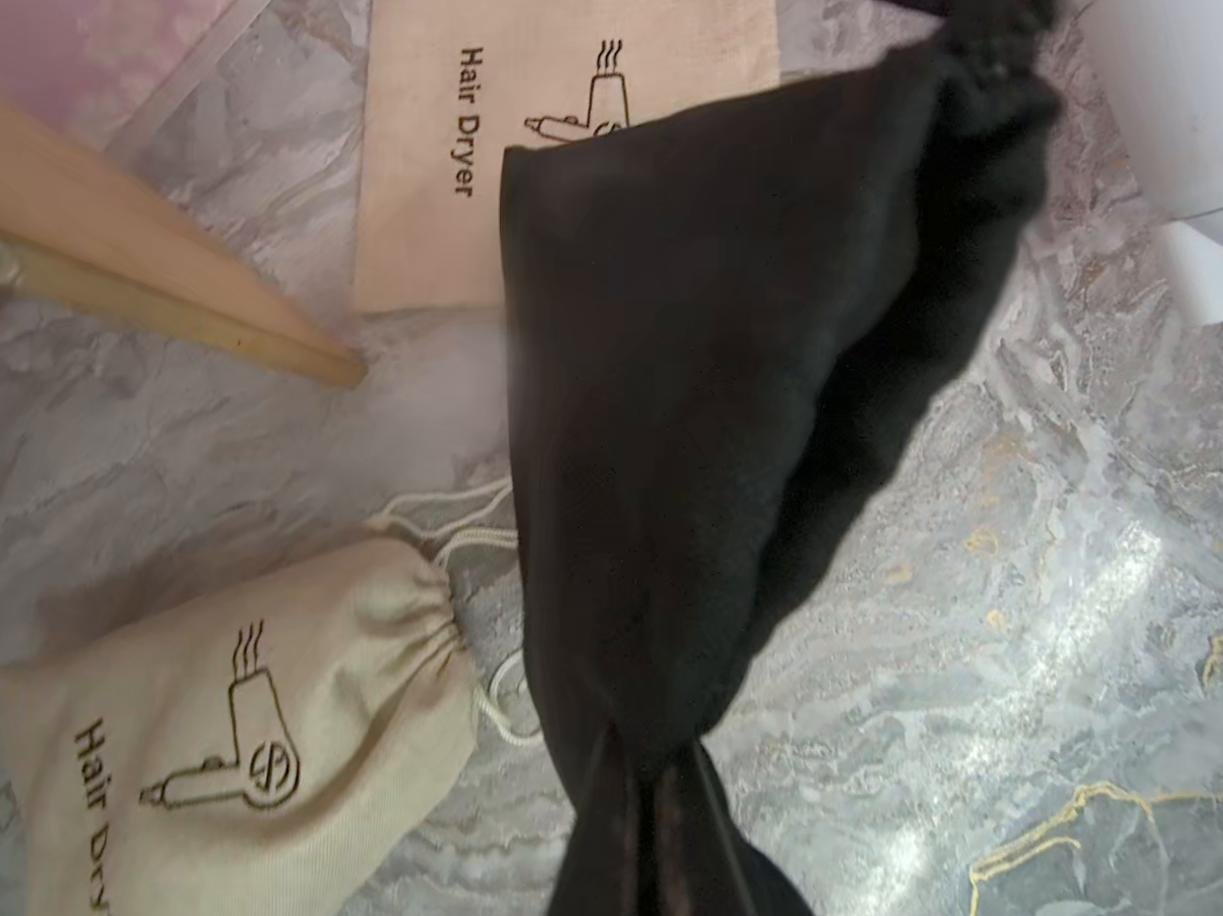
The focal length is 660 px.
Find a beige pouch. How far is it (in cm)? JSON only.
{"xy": [239, 744], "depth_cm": 27.8}
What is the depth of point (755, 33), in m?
0.377
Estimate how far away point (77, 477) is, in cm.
38.3
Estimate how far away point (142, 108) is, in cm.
42.4
